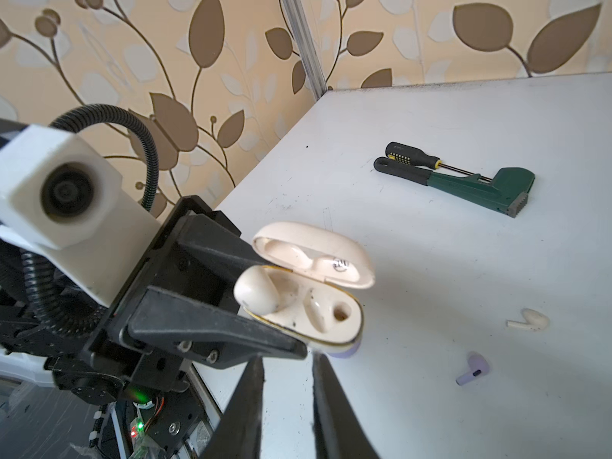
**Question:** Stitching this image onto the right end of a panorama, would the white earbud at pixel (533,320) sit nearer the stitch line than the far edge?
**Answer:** No.

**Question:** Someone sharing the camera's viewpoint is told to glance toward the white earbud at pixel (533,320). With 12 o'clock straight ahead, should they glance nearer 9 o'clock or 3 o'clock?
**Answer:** 3 o'clock.

